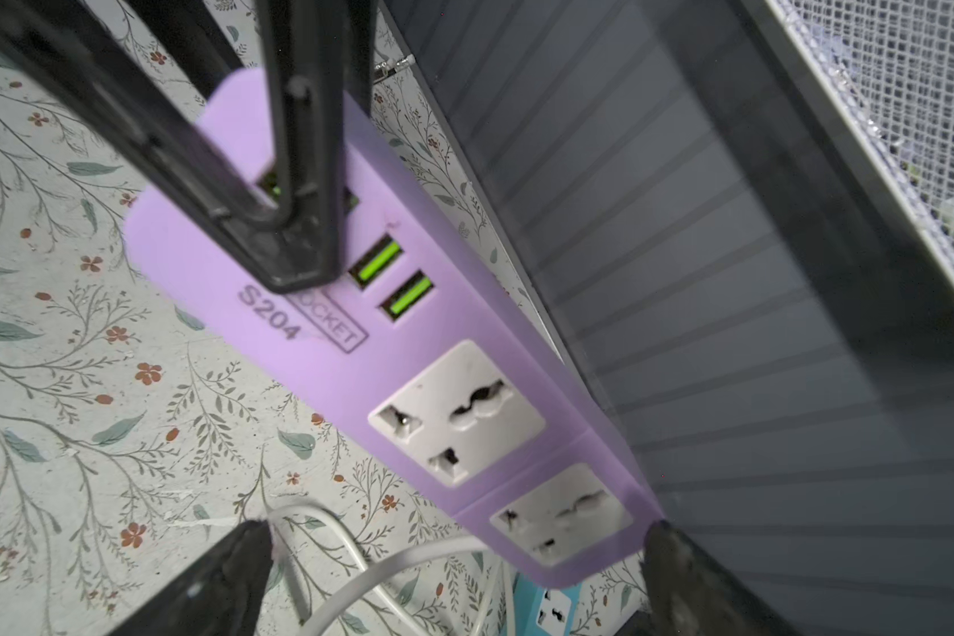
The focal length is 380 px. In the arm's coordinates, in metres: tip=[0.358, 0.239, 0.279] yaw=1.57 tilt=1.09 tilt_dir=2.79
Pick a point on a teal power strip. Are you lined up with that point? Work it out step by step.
Teal power strip: at (544, 607)
Going straight down, the gripper lands at: (269, 551)
Gap right in the image ~ 0.237 m
Gap up in the image ~ -0.038 m
Image right, in the arm's axes = (cos(yaw), sin(yaw)) = (cos(1.57), sin(1.57)) = (0.001, 1.000)
Image up, in the arm's axes = (-sin(yaw), cos(yaw)) = (-1.000, 0.001)
Move = gap right * image right + gap up * image up = 0.237 * (0.001, 1.000) + (-0.038) * (-1.000, 0.001) = (0.038, 0.237) m
Goal = tip + move = (0.358, 0.239) + (0.038, 0.237) = (0.396, 0.476) m
Distance to move = sqrt(0.038**2 + 0.237**2) = 0.240 m
Lined up (within 0.02 m)? 0.240 >= 0.02, so no
